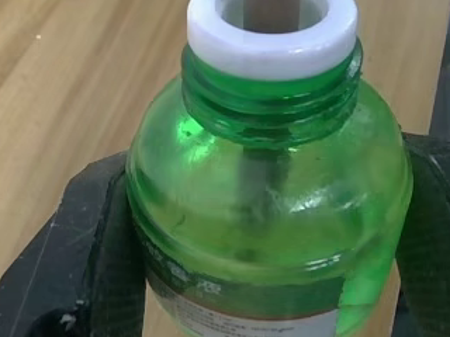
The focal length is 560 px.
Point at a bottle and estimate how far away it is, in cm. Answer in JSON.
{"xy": [269, 172], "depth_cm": 6.9}
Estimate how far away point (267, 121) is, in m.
0.07
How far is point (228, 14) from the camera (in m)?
0.07
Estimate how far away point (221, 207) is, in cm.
7.0
